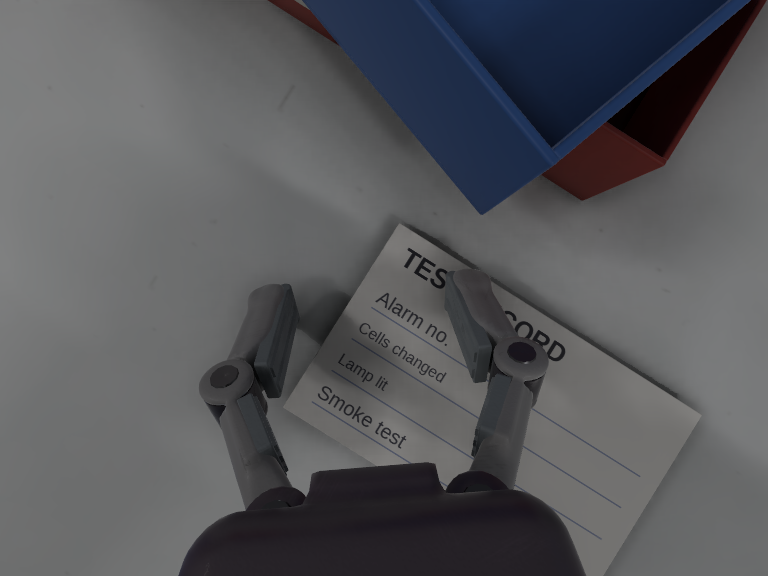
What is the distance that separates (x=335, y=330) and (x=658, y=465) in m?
0.123

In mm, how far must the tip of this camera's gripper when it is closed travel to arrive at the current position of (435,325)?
25

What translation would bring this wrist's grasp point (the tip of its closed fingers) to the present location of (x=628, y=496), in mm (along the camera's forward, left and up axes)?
(11, -90, -67)

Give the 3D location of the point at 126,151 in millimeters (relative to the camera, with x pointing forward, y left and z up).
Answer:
(136, 94, 50)

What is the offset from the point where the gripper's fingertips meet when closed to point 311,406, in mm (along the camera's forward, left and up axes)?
(9, 21, -35)

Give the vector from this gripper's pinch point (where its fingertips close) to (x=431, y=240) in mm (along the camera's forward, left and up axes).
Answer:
(18, -21, 24)

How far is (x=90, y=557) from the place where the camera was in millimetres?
135

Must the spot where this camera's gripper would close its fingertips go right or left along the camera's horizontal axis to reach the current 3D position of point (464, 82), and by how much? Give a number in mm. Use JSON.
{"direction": "right", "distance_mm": 17}

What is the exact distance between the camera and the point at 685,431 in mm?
131

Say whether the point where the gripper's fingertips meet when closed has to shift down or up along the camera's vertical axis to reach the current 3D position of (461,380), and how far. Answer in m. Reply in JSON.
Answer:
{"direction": "down", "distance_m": 0.026}

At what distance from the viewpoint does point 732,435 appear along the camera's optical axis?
0.458ft

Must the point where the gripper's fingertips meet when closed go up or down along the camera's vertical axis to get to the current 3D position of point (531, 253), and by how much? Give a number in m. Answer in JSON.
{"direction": "up", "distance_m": 0.019}

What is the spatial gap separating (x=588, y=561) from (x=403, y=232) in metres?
0.132

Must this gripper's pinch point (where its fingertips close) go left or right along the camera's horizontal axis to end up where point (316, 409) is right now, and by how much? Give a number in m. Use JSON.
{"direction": "left", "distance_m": 0.020}

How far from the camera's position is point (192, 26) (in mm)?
136

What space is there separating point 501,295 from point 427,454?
61mm

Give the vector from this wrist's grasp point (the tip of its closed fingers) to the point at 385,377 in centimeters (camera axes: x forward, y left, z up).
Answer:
(0.9, -0.4, -2.5)

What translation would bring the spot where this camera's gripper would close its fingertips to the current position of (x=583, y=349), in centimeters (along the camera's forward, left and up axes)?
(1.1, -7.4, -1.5)

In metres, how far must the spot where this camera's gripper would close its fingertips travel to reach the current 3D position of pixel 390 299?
0.011

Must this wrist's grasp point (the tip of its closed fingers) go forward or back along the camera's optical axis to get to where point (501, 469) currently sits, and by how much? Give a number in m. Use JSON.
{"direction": "back", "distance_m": 0.046}
